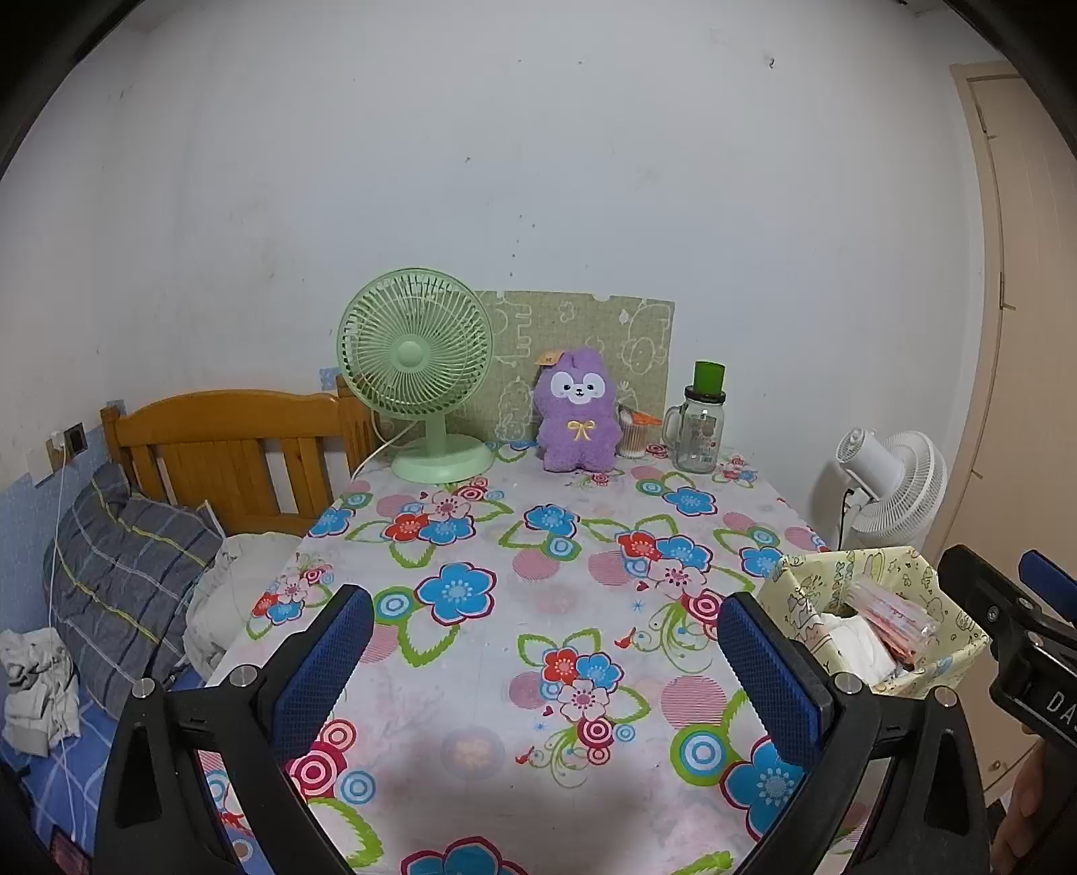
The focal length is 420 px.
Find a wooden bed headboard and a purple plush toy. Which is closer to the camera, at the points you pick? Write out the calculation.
Wooden bed headboard: at (229, 445), depth ~ 74.3 cm
Purple plush toy: at (577, 419), depth ~ 65.7 cm
Comparison: 65.7 < 74.3
Answer: purple plush toy
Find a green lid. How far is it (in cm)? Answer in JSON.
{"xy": [708, 378], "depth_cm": 62.7}
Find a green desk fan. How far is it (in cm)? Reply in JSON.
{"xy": [421, 371], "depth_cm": 51.4}
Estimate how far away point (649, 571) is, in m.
0.446
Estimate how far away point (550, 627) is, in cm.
36.9
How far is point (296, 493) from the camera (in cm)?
80.2
